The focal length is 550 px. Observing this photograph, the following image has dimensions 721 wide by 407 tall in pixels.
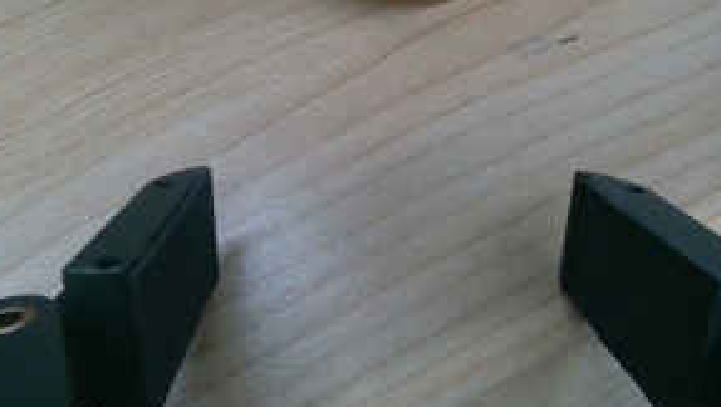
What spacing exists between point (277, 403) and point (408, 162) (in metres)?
0.055

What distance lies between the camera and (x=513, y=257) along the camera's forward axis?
0.110m

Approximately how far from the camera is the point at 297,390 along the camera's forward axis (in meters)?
0.098

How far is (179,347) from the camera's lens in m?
0.077

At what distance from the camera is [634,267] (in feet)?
0.242

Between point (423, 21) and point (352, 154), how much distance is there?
0.044 m

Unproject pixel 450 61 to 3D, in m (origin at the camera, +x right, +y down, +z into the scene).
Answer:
(0.022, -0.035, 0.132)

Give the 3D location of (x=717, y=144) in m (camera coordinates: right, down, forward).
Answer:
(0.080, -0.013, 0.124)

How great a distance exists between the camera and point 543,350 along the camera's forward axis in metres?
0.102

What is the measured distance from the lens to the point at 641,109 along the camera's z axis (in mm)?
128

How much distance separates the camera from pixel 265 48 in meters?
0.131

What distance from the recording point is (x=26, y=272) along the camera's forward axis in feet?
0.341

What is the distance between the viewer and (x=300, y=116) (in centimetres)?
12.3

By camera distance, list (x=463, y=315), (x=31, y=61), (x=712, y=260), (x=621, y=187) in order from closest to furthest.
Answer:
(x=712, y=260)
(x=621, y=187)
(x=463, y=315)
(x=31, y=61)

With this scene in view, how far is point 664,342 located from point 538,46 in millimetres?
87

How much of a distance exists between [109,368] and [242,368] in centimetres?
3.6

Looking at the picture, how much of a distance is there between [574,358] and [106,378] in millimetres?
79

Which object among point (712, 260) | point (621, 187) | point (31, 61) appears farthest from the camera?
point (31, 61)

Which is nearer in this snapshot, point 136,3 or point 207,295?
point 207,295

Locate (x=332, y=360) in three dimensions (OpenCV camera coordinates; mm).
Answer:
(-5, 28, 100)

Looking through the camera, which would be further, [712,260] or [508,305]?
[508,305]

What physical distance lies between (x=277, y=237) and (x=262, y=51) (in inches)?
1.93
